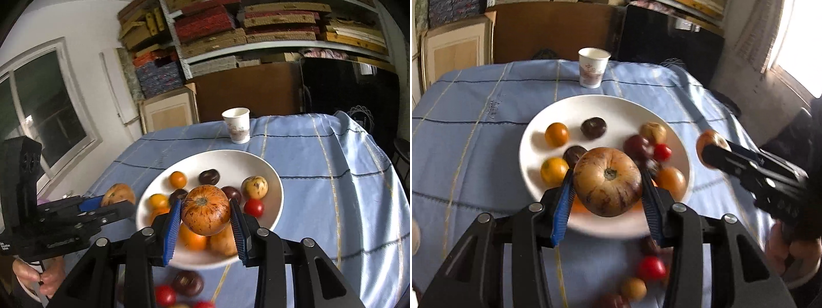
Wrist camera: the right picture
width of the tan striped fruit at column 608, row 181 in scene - 4cm.
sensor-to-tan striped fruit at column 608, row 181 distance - 10cm.
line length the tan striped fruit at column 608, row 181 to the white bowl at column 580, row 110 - 24cm.
